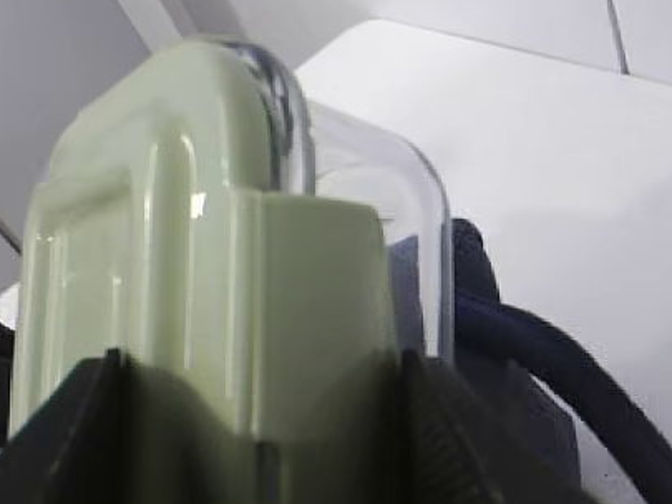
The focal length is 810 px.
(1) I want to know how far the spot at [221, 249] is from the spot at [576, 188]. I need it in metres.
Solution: 0.470 metres
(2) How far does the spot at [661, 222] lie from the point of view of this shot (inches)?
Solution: 19.4 inches
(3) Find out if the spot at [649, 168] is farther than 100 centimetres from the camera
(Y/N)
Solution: N
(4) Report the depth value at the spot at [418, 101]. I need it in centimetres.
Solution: 69.4 centimetres
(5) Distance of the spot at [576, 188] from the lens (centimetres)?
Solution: 54.1 centimetres
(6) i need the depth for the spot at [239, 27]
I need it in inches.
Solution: 42.7 inches
